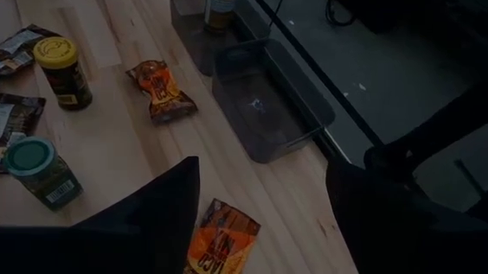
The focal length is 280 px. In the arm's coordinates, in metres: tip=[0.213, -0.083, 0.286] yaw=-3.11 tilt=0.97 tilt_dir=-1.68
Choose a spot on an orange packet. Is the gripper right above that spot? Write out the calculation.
Orange packet: pixel (220, 244)
Where the gripper would land: (202, 267)
Offset right in the image ≈ 0.020 m
Offset up in the image ≈ 0.026 m
Image right, in the arm's axes = (cos(yaw), sin(yaw)) = (cos(-3.11), sin(-3.11)) = (-1.000, -0.032)
Image up, in the arm's axes = (-sin(yaw), cos(yaw)) = (0.032, -1.000)
Move = offset right * image right + offset up * image up = 0.020 * (-1.000, -0.032) + 0.026 * (0.032, -1.000) = (-0.019, -0.027) m
Goal = tip + move = (0.213, -0.083) + (-0.019, -0.027) = (0.194, -0.110) m
Length of the move = sqrt((-0.019)^2 + (-0.027)^2) = 0.033 m
Lined up (within 0.02 m)? 0.033 >= 0.02, so no
